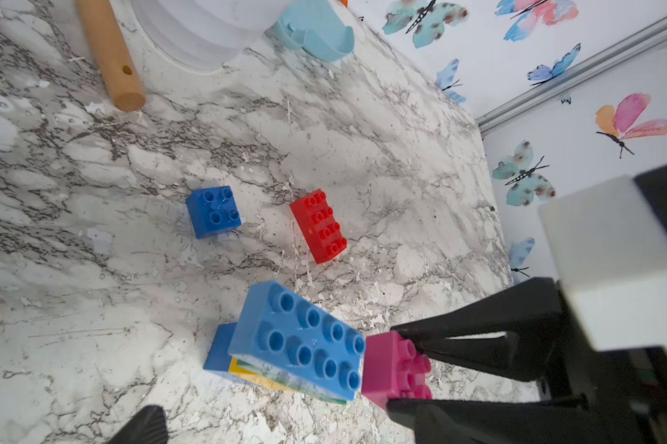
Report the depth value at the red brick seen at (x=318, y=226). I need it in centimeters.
Approximately 31 cm.
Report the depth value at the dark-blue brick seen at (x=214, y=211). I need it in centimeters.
Approximately 24 cm.
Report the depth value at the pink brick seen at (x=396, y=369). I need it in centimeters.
Approximately 14 cm.
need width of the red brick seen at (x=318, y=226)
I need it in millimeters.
I'd put it at 37 mm.
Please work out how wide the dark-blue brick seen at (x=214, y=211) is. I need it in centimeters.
Close to 4 cm.
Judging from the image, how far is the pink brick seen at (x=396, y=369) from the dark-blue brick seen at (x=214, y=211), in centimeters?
~16 cm
